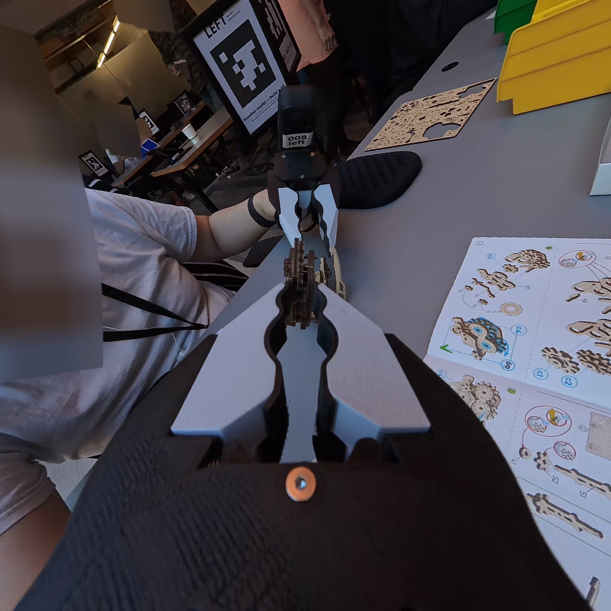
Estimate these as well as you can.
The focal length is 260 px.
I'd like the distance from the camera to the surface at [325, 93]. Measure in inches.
56.3
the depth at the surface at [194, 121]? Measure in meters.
3.414
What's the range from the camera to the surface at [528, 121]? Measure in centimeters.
35.6
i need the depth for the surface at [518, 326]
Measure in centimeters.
21.2
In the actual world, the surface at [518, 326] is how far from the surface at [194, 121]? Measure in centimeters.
437.0
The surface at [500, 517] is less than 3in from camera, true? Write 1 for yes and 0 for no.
1
